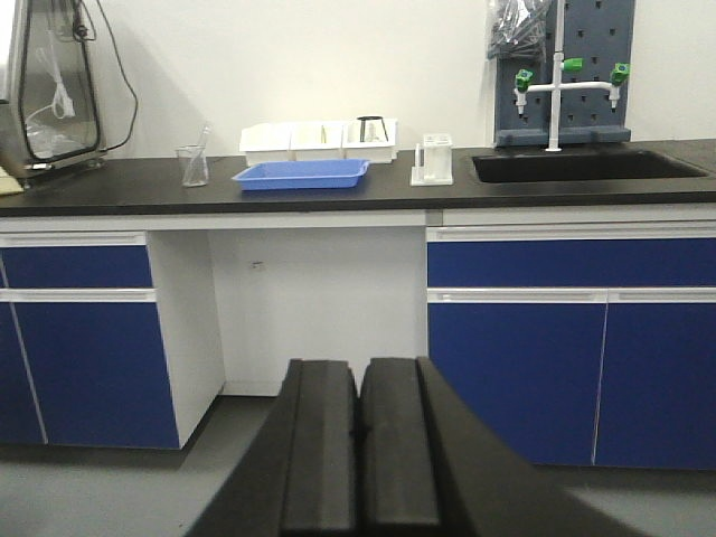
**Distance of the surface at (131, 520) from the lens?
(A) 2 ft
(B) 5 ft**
B

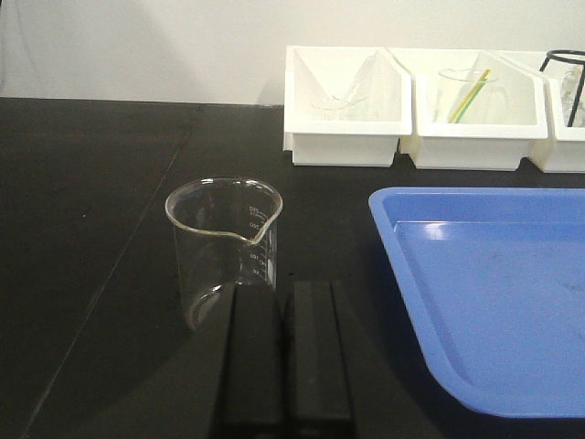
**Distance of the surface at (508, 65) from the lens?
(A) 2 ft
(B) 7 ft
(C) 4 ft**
A

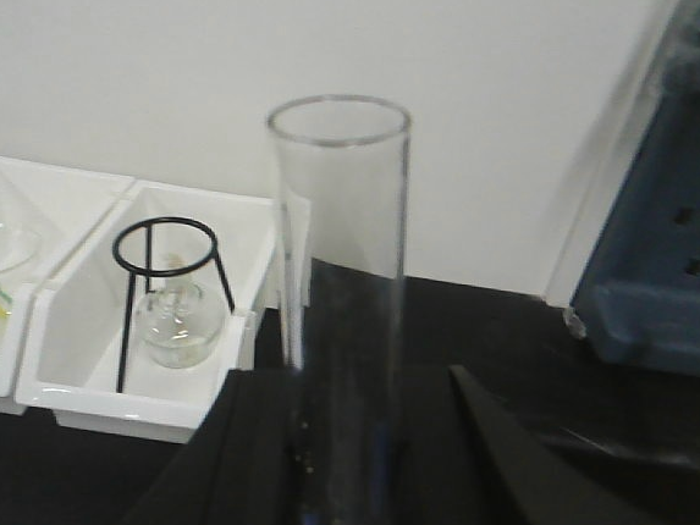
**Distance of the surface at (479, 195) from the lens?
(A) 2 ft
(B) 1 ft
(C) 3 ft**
A

